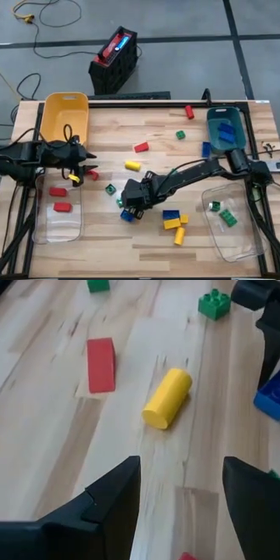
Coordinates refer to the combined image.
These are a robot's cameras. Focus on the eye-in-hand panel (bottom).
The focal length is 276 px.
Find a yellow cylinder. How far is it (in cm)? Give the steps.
Pixel: (167, 397)
Endpoints: (151, 426), (184, 371)
Apparent size = √((184 - 151)² + (426 - 371)²) = 64 px
Real size ≈ 6.8 cm
Distance = focal length · real size / apparent size = 276 · 6.8 / 64 = 29.3 cm
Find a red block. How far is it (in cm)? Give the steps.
Pixel: (100, 363)
Endpoints: (101, 338), (101, 392)
Apparent size = 392 - 338 = 54 px
Real size ≈ 6.6 cm
Distance = focal length · real size / apparent size = 276 · 6.6 / 54 = 33.7 cm
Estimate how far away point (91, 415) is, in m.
0.299
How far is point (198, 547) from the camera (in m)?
0.223
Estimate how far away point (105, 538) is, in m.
0.060
